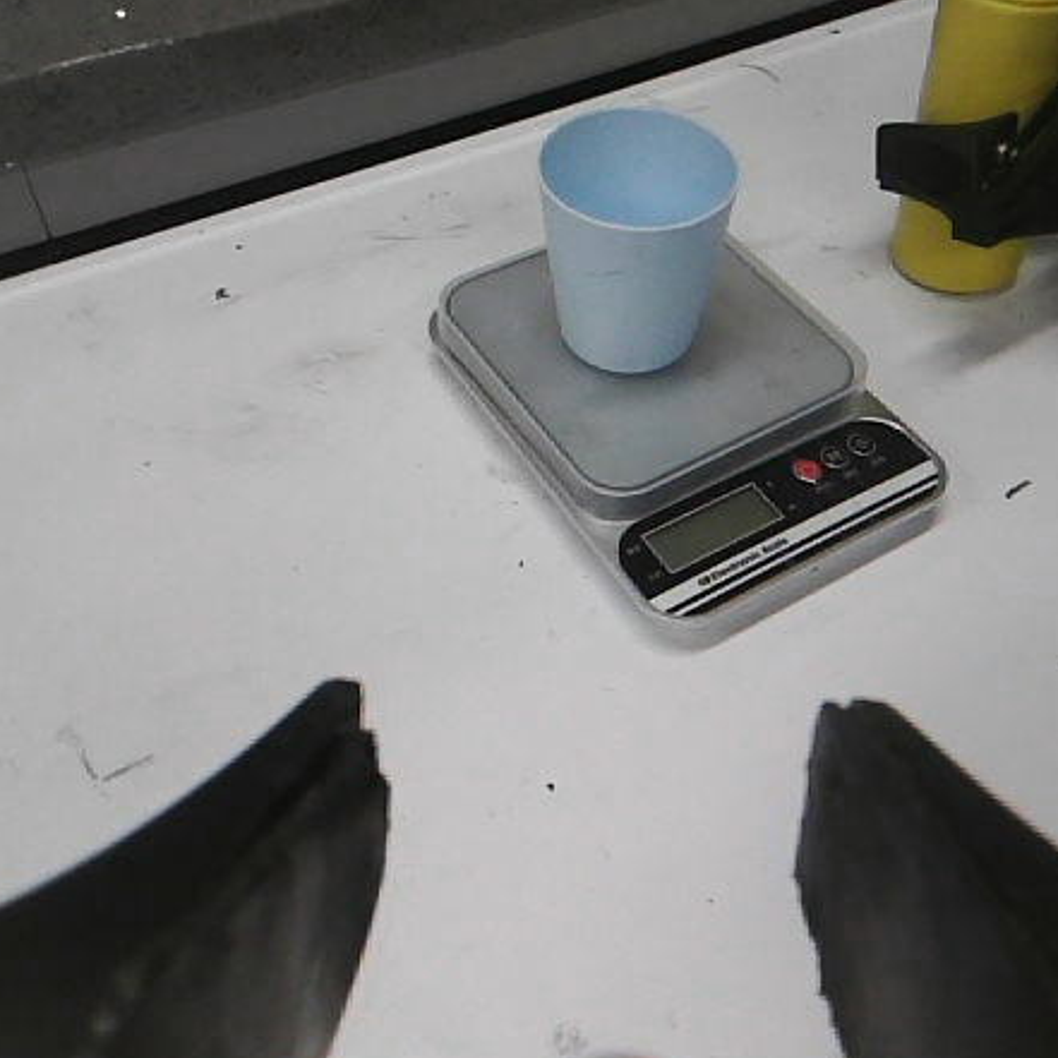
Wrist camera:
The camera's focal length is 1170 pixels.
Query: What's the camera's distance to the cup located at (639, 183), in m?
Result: The cup located at (639, 183) sits about 0.47 meters away.
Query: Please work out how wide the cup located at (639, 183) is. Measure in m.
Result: That'd be about 0.06 meters.
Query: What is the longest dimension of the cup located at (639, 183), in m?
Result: Looks like 0.10 meters.
